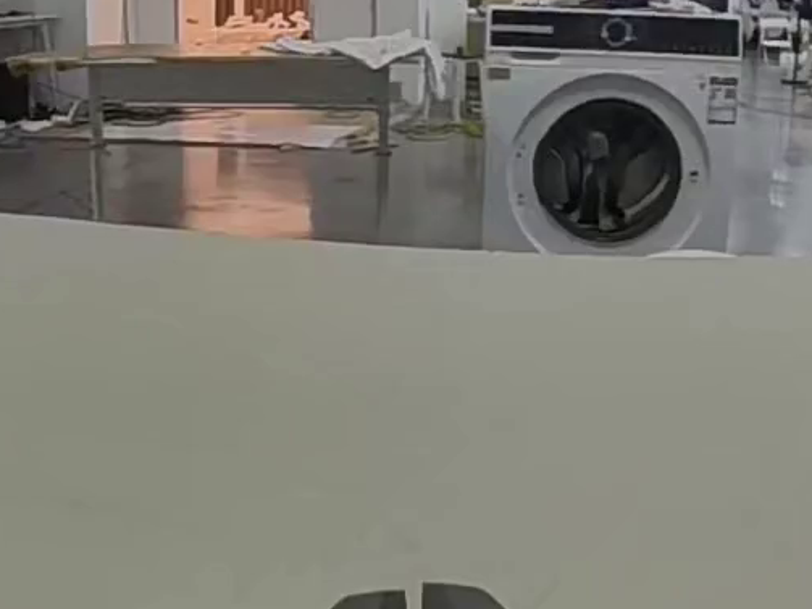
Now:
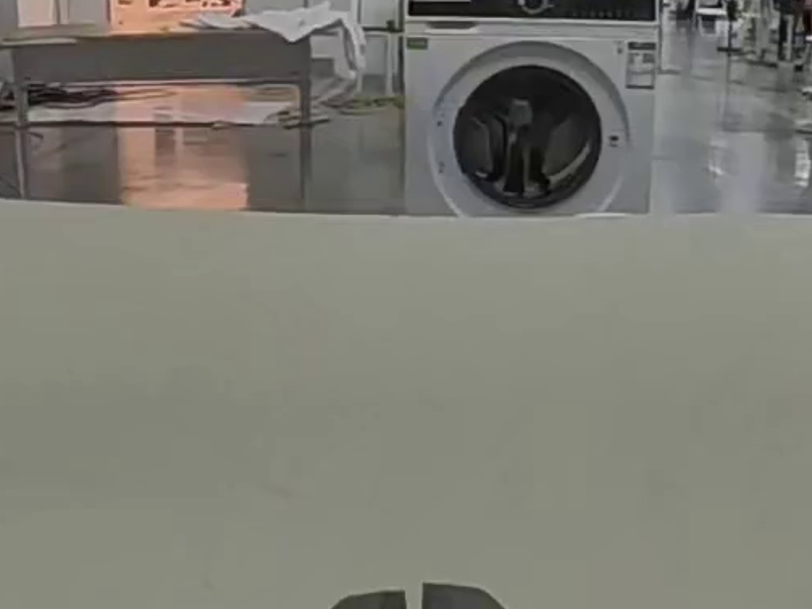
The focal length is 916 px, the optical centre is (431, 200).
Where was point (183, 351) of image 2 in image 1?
[293, 388]
